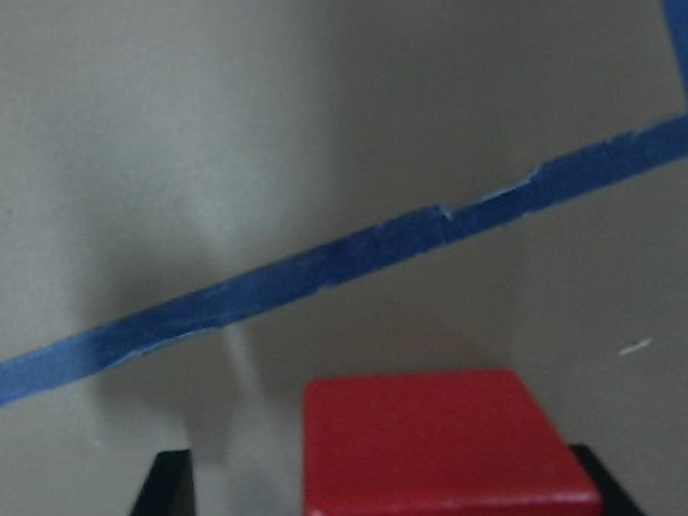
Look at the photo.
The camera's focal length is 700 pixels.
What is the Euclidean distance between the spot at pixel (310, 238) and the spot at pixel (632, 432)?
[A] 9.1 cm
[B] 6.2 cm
A
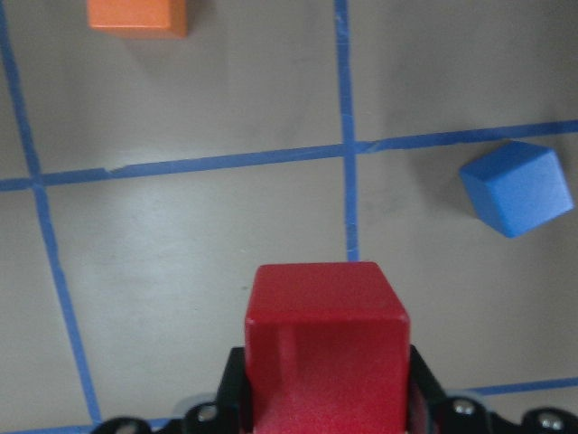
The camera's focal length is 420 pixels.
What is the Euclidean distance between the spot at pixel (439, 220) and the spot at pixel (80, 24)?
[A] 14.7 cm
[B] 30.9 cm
B
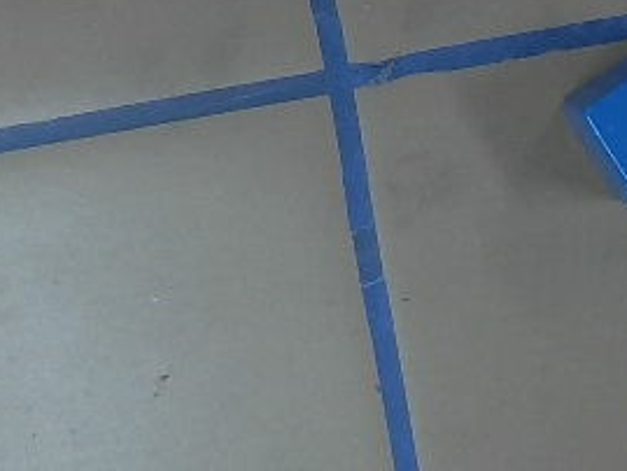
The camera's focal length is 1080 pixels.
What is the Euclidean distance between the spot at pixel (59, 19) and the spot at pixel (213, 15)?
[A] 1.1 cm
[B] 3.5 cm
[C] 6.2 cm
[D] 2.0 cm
C
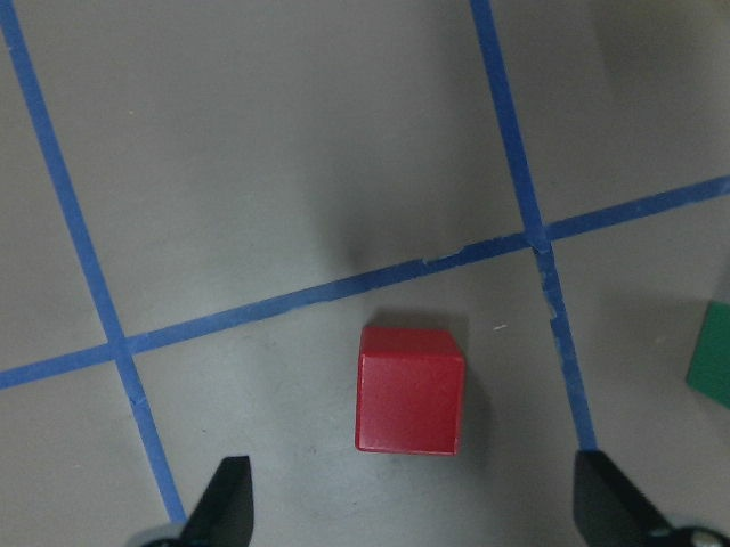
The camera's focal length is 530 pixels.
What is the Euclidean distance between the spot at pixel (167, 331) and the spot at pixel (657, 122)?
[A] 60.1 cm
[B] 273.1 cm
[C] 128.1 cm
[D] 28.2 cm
D
